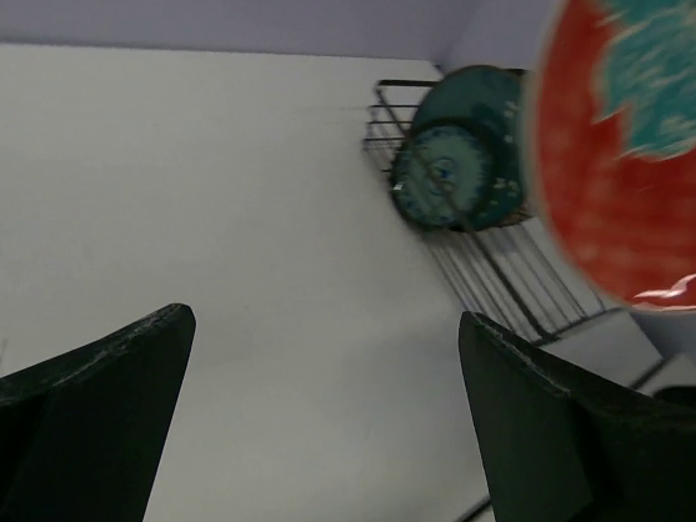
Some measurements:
<question>Give me the depth of pixel [427, 115]. Tell me briefly.</question>
<answer>About 0.670m.</answer>
<question>distance camera pixel [93, 371]
Tell me briefly.</question>
<answer>About 0.092m from the camera.</answer>
<question>If I drew a straight line from pixel [93, 371] to pixel [480, 374], how long would it be? Tell me briefly.</question>
<answer>Roughly 0.089m in a straight line.</answer>
